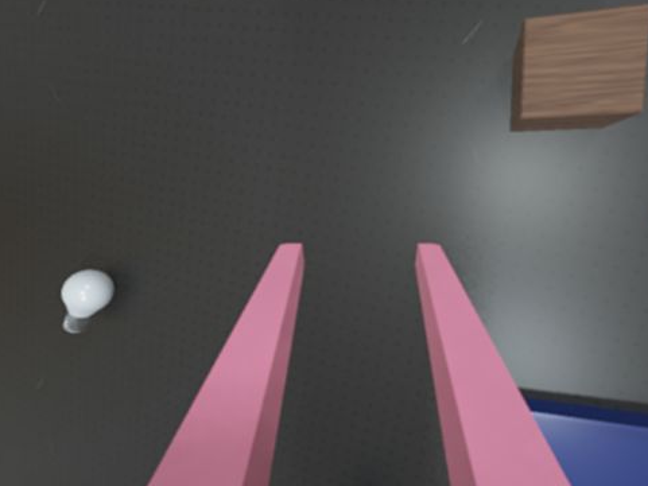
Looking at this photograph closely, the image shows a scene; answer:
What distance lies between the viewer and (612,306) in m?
0.192

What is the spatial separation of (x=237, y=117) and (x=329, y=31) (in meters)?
0.085

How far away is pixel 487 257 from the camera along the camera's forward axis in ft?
0.702

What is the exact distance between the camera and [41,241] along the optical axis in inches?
14.18

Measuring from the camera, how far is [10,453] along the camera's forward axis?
431 millimetres

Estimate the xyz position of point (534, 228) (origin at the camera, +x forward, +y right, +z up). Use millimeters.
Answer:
(201, 121, 9)

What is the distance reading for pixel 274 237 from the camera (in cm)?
26.8

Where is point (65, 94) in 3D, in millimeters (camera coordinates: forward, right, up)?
(320, -209, 122)

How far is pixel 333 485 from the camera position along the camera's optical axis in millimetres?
284

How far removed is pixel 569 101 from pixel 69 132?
363 mm

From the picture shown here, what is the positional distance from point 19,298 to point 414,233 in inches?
15.00

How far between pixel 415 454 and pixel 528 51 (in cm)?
25.1

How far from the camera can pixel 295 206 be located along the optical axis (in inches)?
10.13

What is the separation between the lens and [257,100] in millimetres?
255

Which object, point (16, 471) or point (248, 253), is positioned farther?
point (16, 471)
